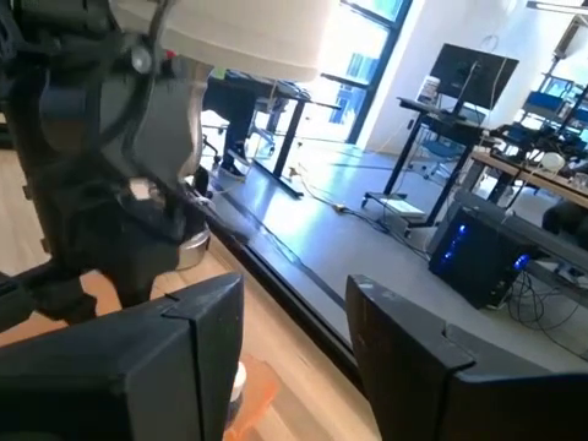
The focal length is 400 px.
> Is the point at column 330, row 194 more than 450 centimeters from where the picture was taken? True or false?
false
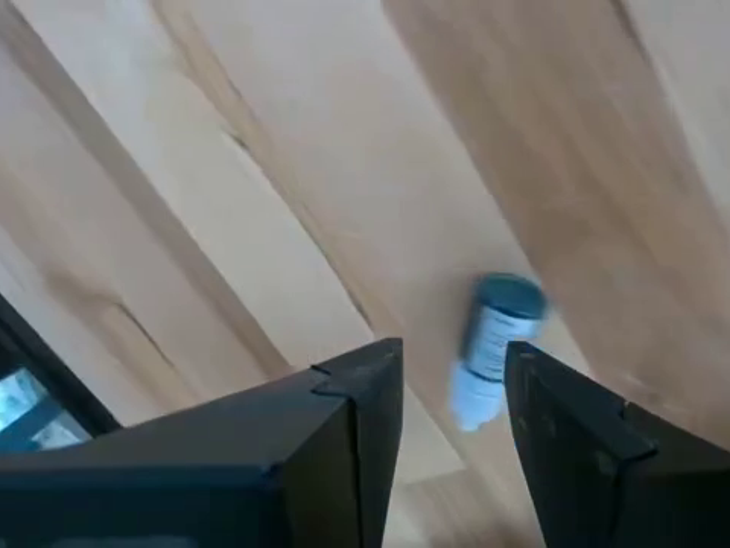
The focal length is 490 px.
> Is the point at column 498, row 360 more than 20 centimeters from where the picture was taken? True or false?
false
